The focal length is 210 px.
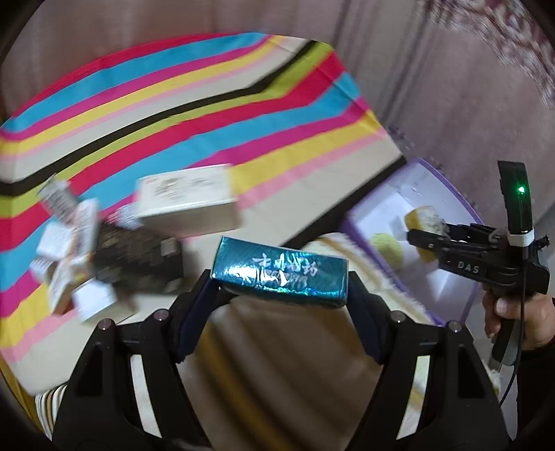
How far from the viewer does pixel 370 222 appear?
390 mm

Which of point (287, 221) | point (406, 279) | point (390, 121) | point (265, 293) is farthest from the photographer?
point (390, 121)

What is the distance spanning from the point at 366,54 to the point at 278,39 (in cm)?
37.1

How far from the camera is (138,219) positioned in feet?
0.50

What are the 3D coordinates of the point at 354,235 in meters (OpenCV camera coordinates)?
(0.087, 0.021, 0.242)

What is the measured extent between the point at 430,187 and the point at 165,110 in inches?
23.41

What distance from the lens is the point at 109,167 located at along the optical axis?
236 mm

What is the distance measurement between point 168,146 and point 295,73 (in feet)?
1.13

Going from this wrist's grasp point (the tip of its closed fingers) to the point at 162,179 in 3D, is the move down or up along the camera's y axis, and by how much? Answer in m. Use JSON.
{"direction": "up", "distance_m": 0.070}

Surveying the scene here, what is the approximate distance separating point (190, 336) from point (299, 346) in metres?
0.08

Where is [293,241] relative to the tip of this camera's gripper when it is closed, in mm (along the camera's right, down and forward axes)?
(14, -11, 90)

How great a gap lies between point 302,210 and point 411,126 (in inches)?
36.05

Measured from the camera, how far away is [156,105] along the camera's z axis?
35.0 cm

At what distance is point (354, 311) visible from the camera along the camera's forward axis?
0.09 metres

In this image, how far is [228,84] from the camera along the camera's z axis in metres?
0.44

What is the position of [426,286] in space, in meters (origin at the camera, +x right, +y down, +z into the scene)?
(0.277, 0.130, 0.323)

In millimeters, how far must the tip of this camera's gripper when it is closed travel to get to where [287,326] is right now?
39

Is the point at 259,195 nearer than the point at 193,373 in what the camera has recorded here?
No

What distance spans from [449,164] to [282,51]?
849 millimetres

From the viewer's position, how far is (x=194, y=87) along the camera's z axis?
1.324ft

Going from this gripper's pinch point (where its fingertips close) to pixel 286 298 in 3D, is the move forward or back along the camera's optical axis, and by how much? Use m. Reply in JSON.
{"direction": "back", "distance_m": 0.036}

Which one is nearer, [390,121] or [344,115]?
[344,115]

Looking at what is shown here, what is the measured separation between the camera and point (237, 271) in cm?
9.9

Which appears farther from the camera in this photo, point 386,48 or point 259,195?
point 386,48

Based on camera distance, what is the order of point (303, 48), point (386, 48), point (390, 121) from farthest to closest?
1. point (390, 121)
2. point (386, 48)
3. point (303, 48)

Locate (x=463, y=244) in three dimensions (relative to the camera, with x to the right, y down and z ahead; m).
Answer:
(0.169, 0.024, 0.142)

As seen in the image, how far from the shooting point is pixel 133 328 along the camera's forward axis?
64mm
